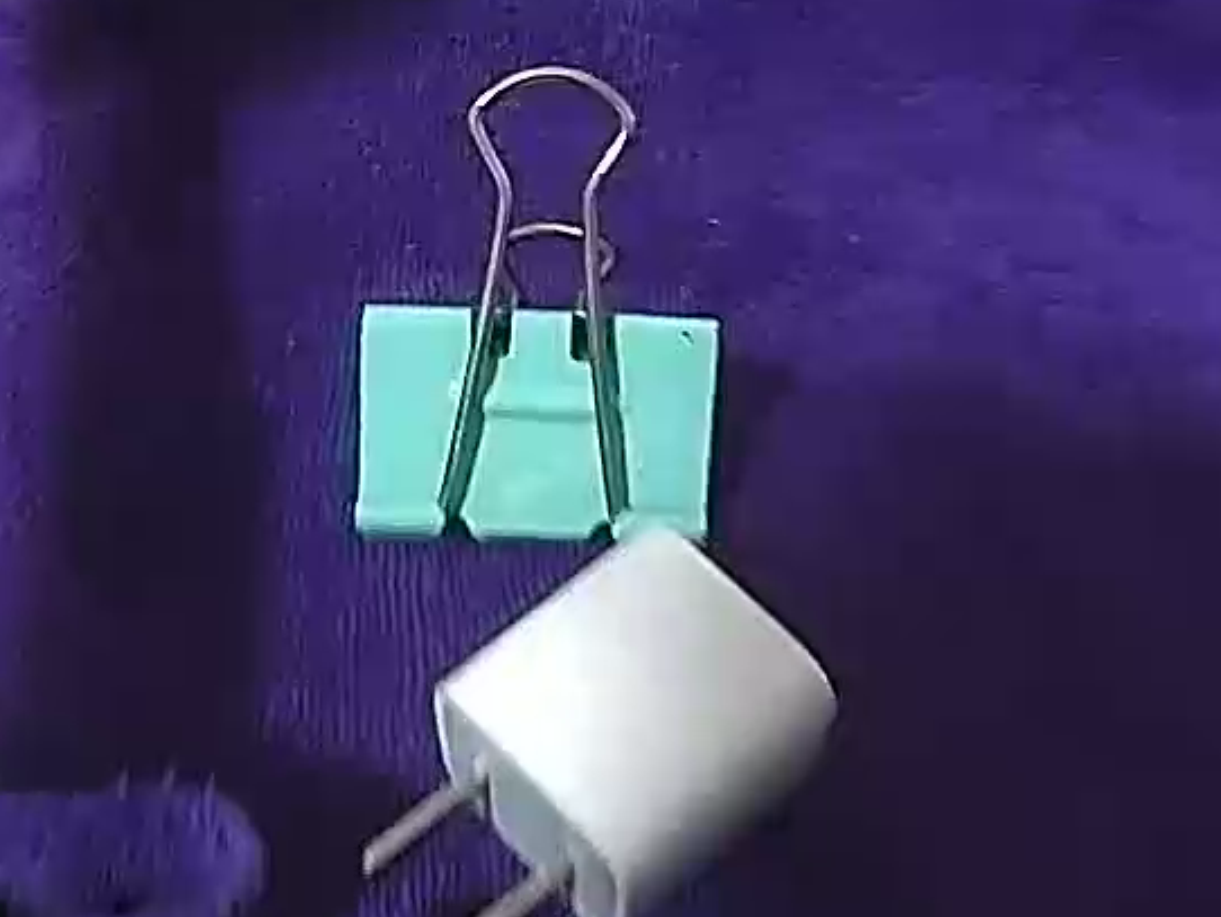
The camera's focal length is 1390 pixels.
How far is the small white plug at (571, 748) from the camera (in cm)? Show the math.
Physical span ≈ 2.9 cm
Edge pixels: (481, 651), (689, 875)
Apparent span = √((689 - 481)² + (875 - 651)²) = 306 px
Distance from the camera = focal length · physical span / apparent span = 1390 · 2.9 / 306 = 13.2 cm
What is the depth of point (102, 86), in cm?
15.9
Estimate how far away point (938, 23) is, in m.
0.20
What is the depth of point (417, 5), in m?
0.18
